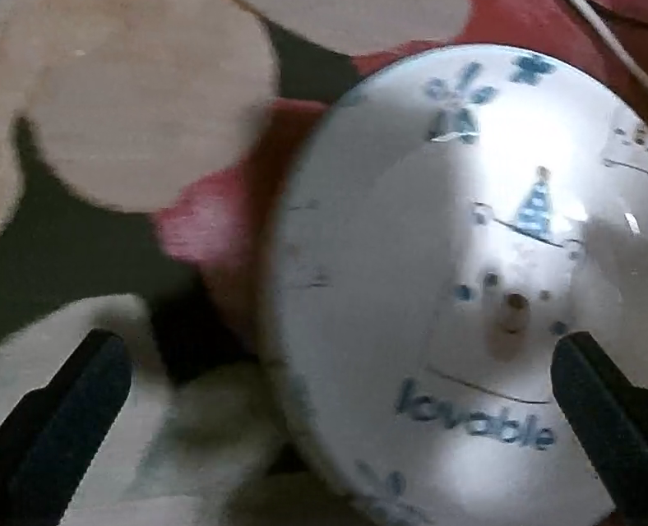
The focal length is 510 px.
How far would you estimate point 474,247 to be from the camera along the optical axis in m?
0.19

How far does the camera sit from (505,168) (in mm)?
196

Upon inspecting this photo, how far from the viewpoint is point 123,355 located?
11.2cm

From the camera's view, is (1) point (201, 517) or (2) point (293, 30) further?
(2) point (293, 30)

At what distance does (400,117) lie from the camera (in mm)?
174

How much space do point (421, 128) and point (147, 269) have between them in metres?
0.12

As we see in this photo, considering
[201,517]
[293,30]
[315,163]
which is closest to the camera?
[315,163]

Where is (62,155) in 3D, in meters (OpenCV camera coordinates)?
(-0.105, -0.039, 0.179)

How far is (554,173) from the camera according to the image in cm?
20.0

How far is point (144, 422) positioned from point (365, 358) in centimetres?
8.4

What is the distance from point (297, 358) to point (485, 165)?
4.38 inches

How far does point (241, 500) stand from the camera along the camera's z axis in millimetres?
175

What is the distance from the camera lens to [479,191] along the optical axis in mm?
192

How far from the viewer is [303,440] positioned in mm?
143

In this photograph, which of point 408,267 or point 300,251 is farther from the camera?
point 408,267

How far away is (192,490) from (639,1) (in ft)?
1.26

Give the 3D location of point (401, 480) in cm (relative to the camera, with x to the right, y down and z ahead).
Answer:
(2.5, 7.5, 16.0)

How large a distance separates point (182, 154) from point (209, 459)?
11.7 centimetres

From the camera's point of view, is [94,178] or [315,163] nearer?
[315,163]

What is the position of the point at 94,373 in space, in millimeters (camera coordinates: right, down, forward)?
(-48, 25, 98)

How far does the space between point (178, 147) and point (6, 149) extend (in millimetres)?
74

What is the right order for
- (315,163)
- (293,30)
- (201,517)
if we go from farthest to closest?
(293,30)
(201,517)
(315,163)

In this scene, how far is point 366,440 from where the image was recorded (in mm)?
159
